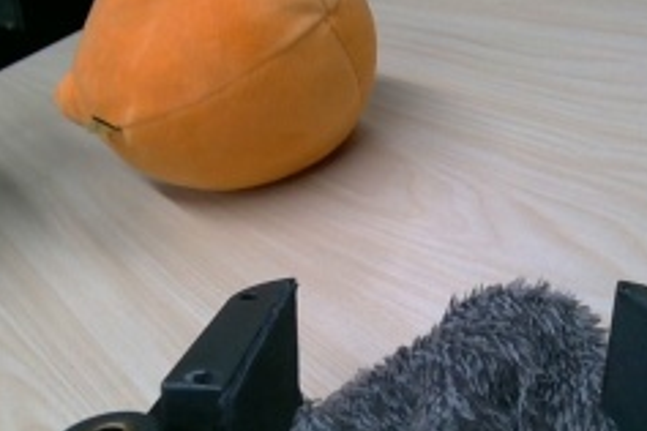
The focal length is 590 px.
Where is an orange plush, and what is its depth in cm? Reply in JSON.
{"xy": [219, 77], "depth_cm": 22.8}
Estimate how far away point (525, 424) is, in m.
0.126
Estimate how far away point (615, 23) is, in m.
0.325
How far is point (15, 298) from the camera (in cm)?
27.1
